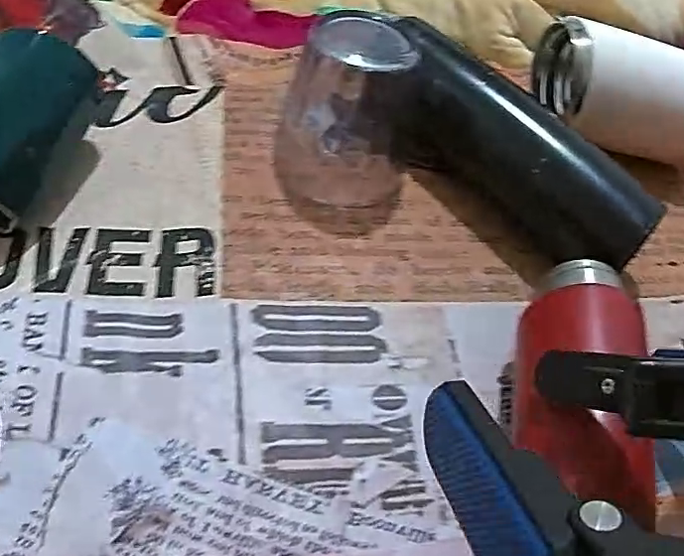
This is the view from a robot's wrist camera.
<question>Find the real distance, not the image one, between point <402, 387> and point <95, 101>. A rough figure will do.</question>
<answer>approx. 206 millimeters</answer>
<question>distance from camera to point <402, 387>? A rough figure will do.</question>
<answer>approx. 261 millimeters</answer>
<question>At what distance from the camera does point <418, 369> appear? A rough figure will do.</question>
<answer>approx. 268 millimeters</answer>
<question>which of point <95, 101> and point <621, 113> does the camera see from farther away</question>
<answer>point <621, 113></answer>
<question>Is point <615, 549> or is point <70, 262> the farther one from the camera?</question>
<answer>point <70, 262></answer>
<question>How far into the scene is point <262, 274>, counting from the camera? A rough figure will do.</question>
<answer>approx. 283 millimeters</answer>
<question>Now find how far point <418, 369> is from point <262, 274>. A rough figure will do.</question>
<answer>approx. 84 millimeters</answer>
